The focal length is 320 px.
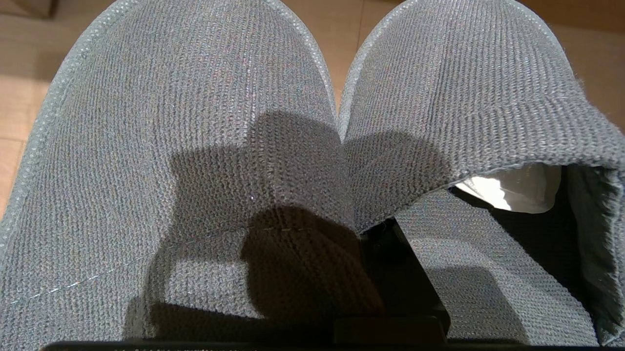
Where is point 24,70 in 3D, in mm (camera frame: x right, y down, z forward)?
(-563, -205, 606)

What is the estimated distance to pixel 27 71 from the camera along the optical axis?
1.990 ft

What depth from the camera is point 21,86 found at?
1.982ft

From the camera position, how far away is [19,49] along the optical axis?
609 millimetres

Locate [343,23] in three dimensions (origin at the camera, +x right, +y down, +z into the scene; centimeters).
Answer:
(5.8, -29.6, 60.7)

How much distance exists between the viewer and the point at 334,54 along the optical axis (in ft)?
1.981

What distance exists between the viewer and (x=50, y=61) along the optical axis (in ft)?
1.997

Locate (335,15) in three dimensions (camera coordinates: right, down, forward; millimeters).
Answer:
(41, -311, 608)

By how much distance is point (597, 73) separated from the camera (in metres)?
0.589

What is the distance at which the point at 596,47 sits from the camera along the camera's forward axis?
0.592 meters

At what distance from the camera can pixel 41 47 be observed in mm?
610

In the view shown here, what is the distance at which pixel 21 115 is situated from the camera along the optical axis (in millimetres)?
600
